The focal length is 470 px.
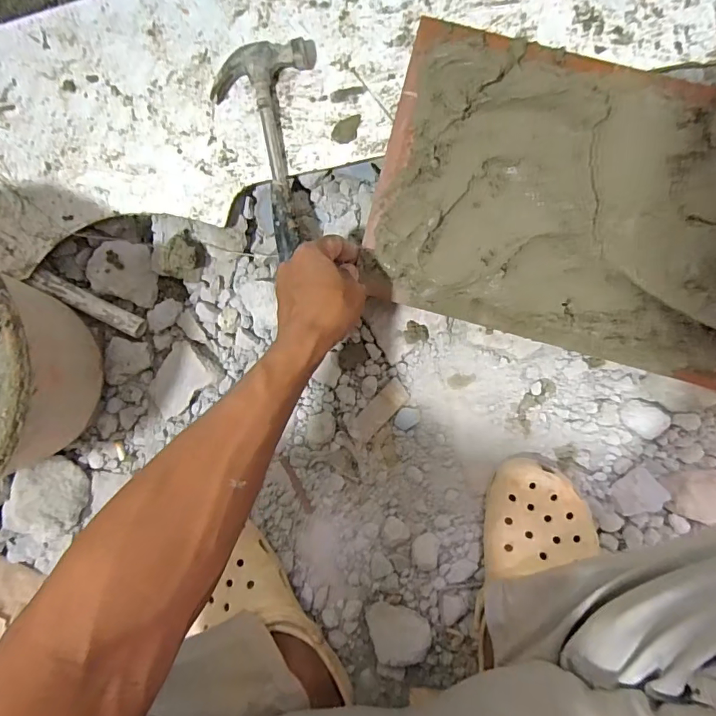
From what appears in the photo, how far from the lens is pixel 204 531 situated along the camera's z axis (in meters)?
0.258

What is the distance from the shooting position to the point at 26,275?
20.33 inches

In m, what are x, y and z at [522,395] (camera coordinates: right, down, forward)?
(0.174, 0.040, 0.496)

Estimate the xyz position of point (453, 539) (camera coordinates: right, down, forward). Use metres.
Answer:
(0.105, 0.200, 0.518)

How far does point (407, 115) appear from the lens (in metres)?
0.435

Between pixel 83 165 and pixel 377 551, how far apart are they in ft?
1.712

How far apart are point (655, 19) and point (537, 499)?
0.448 meters

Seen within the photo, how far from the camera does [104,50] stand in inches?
18.59

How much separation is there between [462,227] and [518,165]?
0.235ft

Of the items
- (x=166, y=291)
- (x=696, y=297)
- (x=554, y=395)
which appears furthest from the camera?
(x=166, y=291)

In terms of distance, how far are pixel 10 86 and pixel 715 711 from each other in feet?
2.317

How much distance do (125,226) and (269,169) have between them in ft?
0.592

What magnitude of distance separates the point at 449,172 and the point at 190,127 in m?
0.262

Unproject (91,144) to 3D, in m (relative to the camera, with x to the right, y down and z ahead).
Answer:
(-0.275, -0.221, 0.485)

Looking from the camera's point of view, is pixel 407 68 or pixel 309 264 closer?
pixel 309 264

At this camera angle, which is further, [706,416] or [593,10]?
[706,416]

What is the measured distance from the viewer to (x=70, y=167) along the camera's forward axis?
491 millimetres

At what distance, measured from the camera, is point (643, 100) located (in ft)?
1.310

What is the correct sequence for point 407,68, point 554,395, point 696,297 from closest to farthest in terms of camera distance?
point 696,297 → point 407,68 → point 554,395

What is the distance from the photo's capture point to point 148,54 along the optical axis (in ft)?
1.529

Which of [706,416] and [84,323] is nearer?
[706,416]

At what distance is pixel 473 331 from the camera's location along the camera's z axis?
48.7 centimetres

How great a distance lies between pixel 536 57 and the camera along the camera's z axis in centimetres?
41.5
